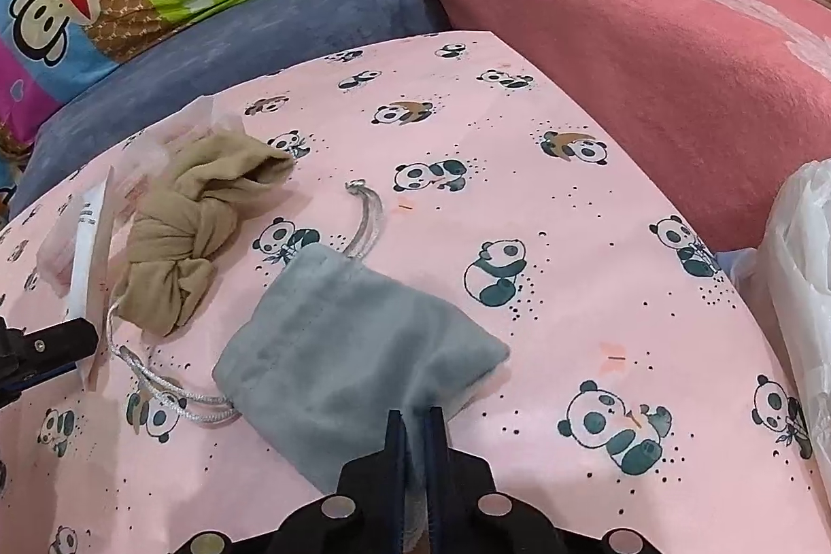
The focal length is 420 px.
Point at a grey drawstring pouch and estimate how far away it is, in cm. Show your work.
Location: (359, 340)
Endpoints: (284, 457), (414, 288)
Apparent size = sqrt((414 - 284)^2 + (457 - 288)^2) = 213 px
Physical size: about 7.3 cm
Depth = focal length * physical size / apparent size = 420 * 7.3 / 213 = 14.4 cm
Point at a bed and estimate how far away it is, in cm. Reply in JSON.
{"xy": [549, 286], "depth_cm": 14.9}
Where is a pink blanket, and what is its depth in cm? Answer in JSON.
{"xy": [650, 67], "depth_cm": 27.6}
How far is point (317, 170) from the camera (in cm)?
21.0
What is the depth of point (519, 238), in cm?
16.4
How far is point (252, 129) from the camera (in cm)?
25.2
